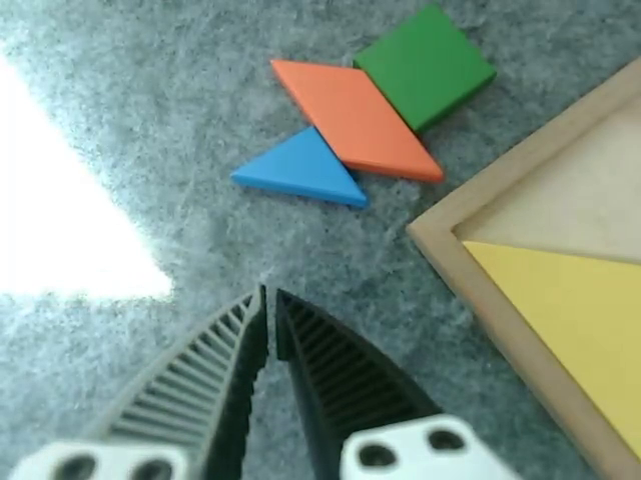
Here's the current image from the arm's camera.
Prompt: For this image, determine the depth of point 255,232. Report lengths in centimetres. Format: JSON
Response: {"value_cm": 14.3}

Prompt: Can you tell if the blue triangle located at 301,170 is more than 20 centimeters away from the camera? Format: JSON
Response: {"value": false}

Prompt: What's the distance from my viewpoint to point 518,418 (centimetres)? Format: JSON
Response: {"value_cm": 13.0}

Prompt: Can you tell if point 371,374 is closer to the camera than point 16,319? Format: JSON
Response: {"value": true}

